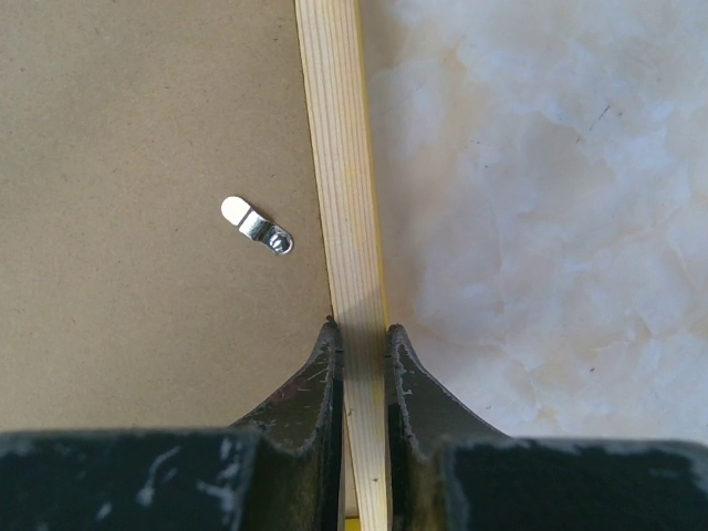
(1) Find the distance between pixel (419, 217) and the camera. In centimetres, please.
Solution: Estimated at 14.9 centimetres.
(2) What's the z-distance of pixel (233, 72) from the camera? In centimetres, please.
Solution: That's 14.1 centimetres.
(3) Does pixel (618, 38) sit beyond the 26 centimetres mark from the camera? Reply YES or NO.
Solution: NO
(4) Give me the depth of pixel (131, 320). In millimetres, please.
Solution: Estimated at 165 millimetres.
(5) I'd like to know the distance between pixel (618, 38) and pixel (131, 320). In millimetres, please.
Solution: approx 175 millimetres
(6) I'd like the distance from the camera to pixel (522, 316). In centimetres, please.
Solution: I'd say 15.6 centimetres.
